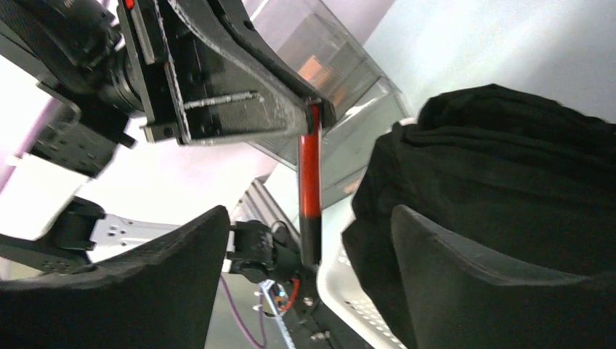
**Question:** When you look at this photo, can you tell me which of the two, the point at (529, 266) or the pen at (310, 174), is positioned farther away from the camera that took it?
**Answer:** pen at (310, 174)

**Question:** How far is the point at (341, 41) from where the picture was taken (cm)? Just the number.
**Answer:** 51.9

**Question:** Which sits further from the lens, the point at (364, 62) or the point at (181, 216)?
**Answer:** point at (181, 216)

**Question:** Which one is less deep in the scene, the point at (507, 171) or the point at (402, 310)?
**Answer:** point at (507, 171)

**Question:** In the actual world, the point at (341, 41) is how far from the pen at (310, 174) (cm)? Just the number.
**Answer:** 41.6

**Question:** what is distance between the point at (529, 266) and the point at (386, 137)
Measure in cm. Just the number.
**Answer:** 34.4

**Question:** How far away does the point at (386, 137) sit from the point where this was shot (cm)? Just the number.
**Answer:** 41.0

